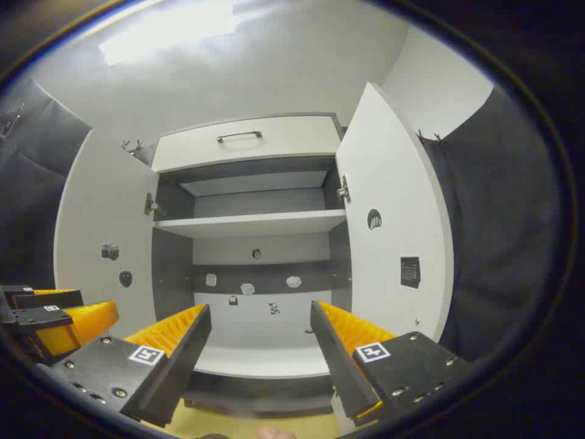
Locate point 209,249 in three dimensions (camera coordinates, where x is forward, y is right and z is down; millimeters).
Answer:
(673, -304, 128)

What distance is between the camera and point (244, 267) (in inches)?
26.11

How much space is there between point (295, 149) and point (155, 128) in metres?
1.560

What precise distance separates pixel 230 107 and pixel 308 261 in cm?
146.5

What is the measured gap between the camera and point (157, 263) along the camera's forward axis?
411 millimetres

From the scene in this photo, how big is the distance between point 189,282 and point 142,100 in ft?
5.863

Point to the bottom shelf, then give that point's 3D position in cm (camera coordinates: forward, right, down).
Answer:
[258, 363], at (41.5, -7.4, 47.0)

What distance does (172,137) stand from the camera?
46.2 cm

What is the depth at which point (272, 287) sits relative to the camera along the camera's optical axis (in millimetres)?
651

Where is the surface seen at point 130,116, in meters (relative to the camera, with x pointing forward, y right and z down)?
(1.049, -1.372, -1.084)

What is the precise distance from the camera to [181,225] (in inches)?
16.94

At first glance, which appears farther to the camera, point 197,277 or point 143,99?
point 143,99

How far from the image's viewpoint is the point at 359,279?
14.13 inches

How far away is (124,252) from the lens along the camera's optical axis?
28.5 centimetres

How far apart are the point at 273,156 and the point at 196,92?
141.5 centimetres

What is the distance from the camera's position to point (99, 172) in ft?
0.713

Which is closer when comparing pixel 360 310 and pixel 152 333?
pixel 152 333

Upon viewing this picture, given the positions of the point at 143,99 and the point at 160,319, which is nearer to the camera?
the point at 160,319
